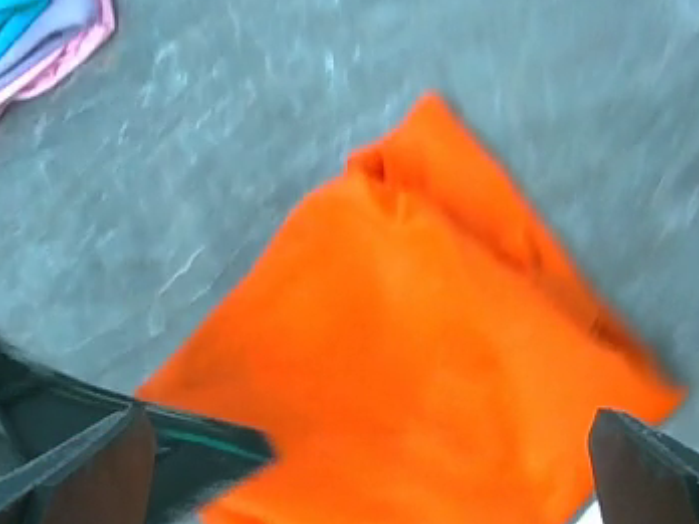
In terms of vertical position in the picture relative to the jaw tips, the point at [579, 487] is further down.
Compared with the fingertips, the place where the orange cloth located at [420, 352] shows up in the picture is higher.
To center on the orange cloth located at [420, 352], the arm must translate right.
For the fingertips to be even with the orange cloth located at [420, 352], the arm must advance 14.0 cm.
